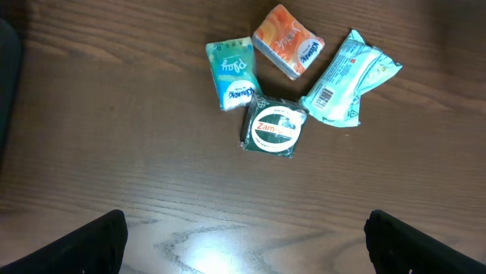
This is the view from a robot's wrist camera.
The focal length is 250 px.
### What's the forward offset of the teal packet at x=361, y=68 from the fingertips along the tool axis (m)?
0.226 metres

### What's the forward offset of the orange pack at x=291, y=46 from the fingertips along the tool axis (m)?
0.230 metres

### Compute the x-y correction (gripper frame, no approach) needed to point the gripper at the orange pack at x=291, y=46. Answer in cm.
right by 5.3 centimetres, then up by 4.2 centimetres

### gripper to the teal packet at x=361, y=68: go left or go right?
right

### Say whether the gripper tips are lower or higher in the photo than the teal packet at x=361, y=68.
lower

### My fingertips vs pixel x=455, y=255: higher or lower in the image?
higher

